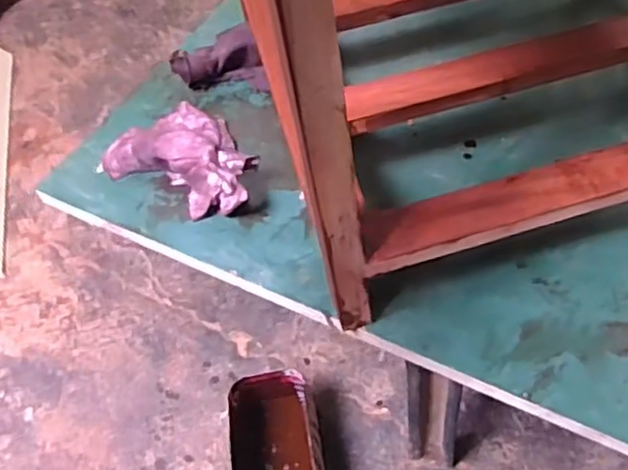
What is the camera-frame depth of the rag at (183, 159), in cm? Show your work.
Opposite edges: (118, 136), (247, 202)
Physical size across the line of sight ≈ 13.2 cm
Apparent size = √((247 - 118)² + (202 - 136)²) = 145 px
Focal length ≈ 680 px
Distance = focal length × physical size / apparent size = 680 × 13.2 / 145 = 61.9 cm
